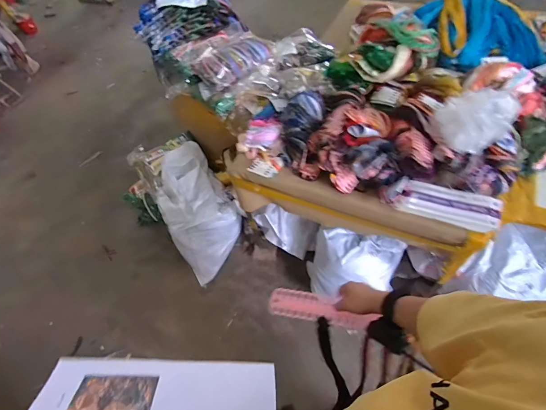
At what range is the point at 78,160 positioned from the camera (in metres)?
2.142

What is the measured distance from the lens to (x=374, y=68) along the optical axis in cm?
107.8

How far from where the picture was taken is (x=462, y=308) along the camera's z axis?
370 mm

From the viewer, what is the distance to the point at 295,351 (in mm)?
1370

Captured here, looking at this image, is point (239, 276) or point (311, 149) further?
point (239, 276)

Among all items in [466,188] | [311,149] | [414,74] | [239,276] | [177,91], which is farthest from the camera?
[239,276]

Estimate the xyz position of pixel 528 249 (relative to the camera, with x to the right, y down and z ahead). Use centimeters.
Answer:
(89.0, 15.5, 104.1)

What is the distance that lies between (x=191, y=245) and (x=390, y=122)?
100.4 cm

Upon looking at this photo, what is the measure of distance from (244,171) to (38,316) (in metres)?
1.298

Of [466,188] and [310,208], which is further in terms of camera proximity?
[310,208]

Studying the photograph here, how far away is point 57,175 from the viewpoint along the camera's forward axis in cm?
204.7

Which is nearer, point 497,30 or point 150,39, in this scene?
point 497,30

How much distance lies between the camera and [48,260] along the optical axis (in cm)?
162.7

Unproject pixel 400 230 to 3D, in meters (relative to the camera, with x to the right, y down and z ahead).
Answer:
(0.390, 0.078, 0.928)

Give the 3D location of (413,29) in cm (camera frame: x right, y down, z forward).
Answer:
(47.3, -58.9, 102.4)

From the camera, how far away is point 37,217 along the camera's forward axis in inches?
70.78

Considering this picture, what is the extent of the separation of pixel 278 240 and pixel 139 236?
901 mm

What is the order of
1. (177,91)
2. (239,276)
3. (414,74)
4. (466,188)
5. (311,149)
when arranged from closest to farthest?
(466,188) → (311,149) → (414,74) → (177,91) → (239,276)

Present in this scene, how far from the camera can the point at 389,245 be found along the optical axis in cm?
127.7

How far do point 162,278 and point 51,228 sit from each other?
2.111 feet

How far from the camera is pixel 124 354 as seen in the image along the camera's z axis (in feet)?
4.471

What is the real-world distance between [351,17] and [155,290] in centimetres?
182.9

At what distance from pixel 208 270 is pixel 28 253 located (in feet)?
3.011
